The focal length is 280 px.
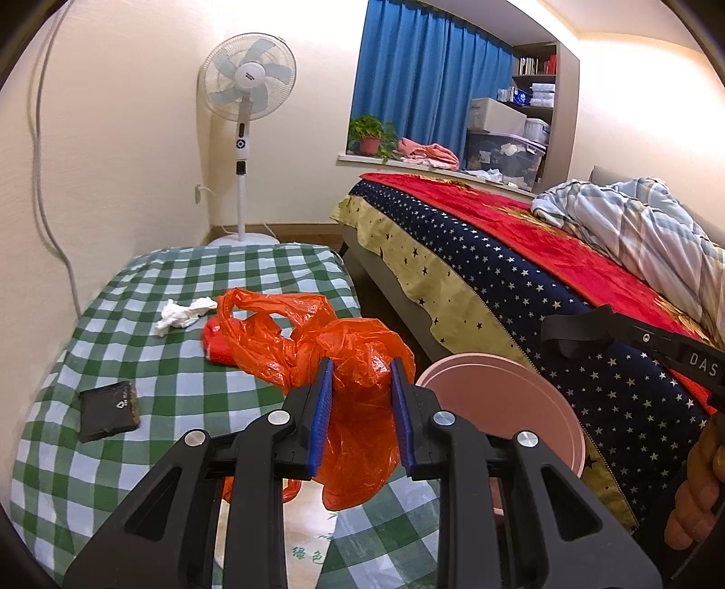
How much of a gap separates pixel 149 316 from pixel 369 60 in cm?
236.2

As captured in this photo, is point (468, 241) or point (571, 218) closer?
point (468, 241)

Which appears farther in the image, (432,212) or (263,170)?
(263,170)

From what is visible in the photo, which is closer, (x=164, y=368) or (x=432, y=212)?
(x=164, y=368)

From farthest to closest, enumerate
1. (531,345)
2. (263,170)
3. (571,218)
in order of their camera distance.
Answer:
1. (263,170)
2. (571,218)
3. (531,345)

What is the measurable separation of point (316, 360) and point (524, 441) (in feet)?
0.305

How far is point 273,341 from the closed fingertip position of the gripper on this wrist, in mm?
47

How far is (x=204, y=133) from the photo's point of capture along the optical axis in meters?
1.039

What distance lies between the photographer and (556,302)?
330 millimetres

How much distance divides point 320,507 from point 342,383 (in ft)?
0.466

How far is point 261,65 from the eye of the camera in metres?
0.801

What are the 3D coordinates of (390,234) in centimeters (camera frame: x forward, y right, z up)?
(81.6, 8.3, 18.3)

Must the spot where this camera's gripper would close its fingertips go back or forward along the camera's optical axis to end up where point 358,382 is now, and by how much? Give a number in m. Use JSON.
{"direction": "back", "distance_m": 0.020}

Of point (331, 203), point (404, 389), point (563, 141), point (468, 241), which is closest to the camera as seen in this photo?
point (404, 389)

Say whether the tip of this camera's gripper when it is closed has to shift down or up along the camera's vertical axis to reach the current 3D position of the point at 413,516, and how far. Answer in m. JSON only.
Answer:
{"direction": "down", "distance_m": 0.137}

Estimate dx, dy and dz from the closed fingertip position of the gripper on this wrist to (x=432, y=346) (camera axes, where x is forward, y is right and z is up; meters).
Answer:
(0.490, 0.160, -0.081)

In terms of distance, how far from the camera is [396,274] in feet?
2.578

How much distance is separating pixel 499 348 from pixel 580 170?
2.684 m

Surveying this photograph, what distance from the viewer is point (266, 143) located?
1273 millimetres

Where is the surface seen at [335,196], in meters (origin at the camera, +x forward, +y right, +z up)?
(1.589, -0.158, 0.594)

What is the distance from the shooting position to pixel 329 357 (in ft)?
0.394

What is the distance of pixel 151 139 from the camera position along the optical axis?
50.0 centimetres

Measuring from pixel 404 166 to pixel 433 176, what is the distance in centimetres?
22.0

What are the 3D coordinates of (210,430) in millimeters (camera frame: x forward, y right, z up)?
(214, -143, -127)

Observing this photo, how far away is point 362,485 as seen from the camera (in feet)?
0.342

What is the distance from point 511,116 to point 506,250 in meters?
2.375

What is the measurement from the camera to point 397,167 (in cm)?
159.9
